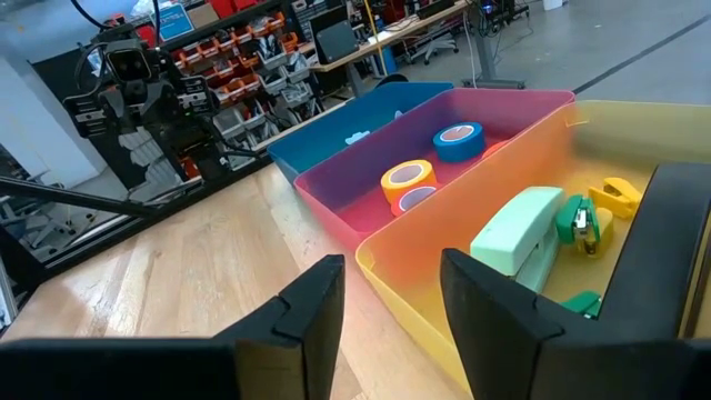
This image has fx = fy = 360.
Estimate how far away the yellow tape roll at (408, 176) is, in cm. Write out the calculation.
Physical size ≈ 5.9 cm
Opposite edges: (383, 189), (431, 168)
Size in the image = √((431 − 383)² + (189 − 168)²) = 52 px
Distance from the camera = focal length × physical size / size in the image = 360 × 5.9 / 52 = 40.8 cm
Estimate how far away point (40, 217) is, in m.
4.113
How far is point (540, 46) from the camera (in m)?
3.560
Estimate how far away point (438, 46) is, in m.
4.546
